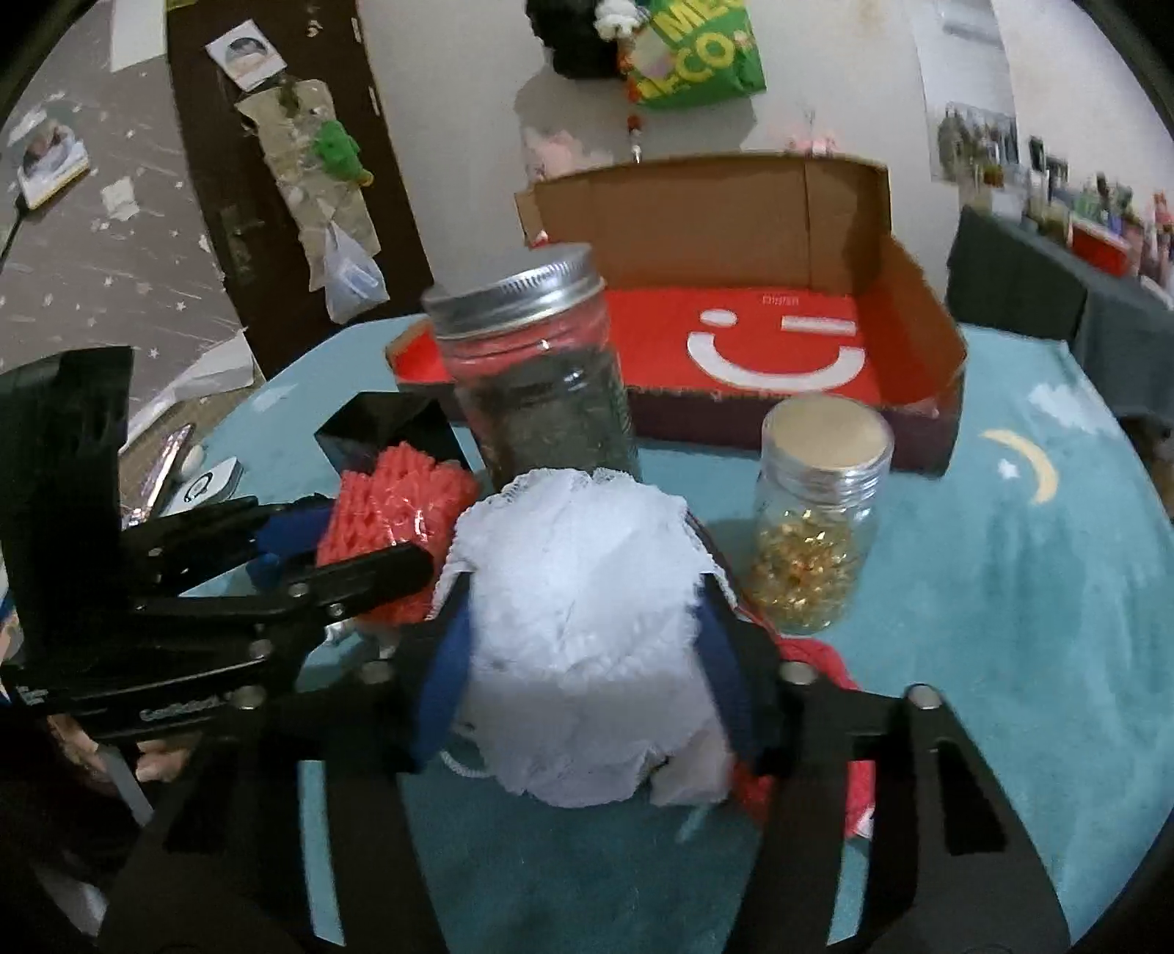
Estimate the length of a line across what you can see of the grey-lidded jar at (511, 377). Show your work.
Actual size ≈ 5.1 cm
Opposite edges: (455, 389), (616, 356)
Size in pixels = sqrt((616 - 455)^2 + (389 - 356)^2) = 164 px
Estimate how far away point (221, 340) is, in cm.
90.2
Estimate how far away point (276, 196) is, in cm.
95.8
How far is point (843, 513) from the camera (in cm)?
11.1
